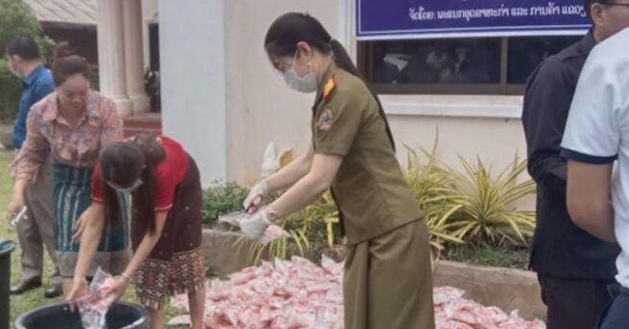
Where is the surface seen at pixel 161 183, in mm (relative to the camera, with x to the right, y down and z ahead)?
(-731, 92, 3888)

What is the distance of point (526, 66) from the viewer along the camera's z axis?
589 centimetres

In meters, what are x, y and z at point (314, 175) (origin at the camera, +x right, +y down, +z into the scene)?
(0.00, 0.04, 2.92)

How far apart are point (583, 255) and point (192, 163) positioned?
2.19 meters

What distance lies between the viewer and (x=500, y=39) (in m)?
5.96

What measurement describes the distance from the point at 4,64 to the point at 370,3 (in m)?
10.7

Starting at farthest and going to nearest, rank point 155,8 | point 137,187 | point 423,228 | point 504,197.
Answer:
point 155,8
point 504,197
point 137,187
point 423,228

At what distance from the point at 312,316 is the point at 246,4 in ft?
9.91

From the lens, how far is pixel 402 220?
9.97 feet

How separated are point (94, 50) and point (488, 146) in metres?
18.8

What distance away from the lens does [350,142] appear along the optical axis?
2940 millimetres

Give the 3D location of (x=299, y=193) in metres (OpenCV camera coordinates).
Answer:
(-0.05, 0.10, 2.88)

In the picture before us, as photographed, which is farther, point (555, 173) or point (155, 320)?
point (155, 320)

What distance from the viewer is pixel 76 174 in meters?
4.74

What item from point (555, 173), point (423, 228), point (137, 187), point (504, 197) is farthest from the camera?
point (504, 197)

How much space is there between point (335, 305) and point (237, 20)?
2.82m

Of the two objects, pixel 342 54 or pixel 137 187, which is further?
pixel 137 187

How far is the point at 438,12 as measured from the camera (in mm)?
6086

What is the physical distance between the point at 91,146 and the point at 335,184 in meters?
2.10

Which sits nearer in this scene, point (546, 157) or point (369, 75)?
point (546, 157)

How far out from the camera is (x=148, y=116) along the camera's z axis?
11079mm

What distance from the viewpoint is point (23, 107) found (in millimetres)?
5885

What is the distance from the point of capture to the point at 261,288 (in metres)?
5.38
